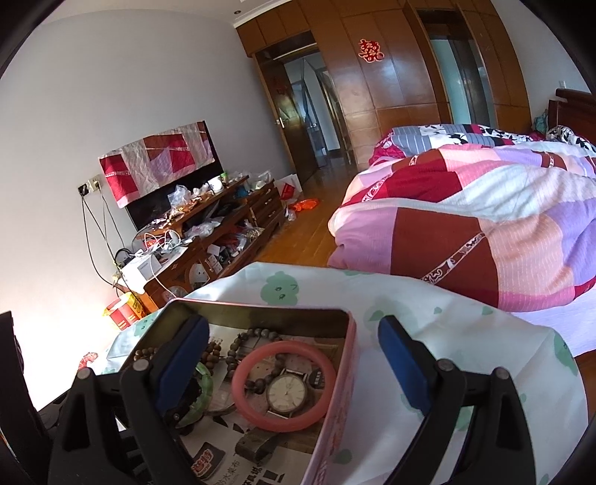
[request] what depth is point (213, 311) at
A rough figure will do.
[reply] 22cm
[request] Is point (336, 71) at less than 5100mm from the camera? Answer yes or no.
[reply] Yes
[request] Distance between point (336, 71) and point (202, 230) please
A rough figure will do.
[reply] 242cm
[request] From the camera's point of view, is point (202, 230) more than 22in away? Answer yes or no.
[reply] Yes
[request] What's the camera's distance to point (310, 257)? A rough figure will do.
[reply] 148cm
